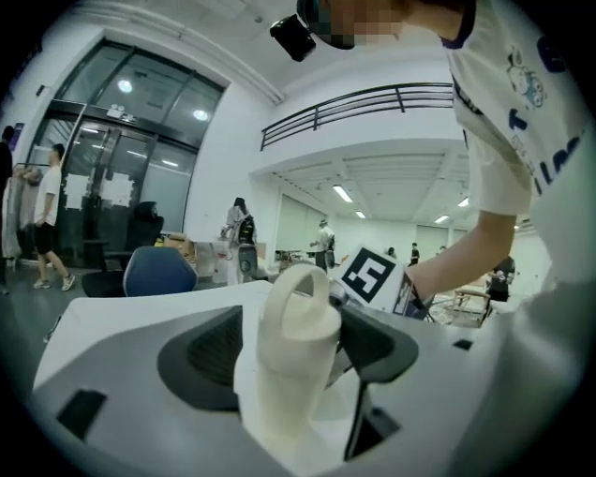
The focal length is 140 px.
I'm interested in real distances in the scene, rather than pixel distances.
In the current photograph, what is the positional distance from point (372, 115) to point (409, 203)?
11.181ft

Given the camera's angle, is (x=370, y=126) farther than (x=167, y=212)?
No

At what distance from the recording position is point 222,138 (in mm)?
2457

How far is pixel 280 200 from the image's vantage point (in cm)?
400.9

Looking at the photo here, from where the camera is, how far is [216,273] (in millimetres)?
2239

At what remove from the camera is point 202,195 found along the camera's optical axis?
2.410m

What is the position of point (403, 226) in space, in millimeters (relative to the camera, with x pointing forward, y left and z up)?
(5235, -4528, 519)

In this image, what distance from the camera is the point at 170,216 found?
2135 millimetres

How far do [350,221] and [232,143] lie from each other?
573.1 cm

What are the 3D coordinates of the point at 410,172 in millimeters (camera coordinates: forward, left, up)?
(2320, -2355, 1365)

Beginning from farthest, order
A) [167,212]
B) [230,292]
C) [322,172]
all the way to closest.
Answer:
[322,172] > [167,212] > [230,292]

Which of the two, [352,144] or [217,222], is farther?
[217,222]

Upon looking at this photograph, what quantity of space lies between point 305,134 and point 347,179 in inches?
52.35

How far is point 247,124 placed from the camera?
9.206 ft

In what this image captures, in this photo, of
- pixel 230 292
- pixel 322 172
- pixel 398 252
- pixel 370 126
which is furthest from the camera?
pixel 398 252

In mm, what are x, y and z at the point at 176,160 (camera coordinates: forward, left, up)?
(2042, 2394, 1541)

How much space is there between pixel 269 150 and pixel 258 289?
3.121 meters

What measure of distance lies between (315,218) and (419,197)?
3860 millimetres

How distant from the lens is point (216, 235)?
2.721 meters

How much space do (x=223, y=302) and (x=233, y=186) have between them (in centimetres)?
309.1

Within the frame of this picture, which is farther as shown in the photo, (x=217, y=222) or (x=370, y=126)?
(x=217, y=222)

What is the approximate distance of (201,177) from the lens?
2.336 m

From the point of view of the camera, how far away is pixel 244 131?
9.130 feet
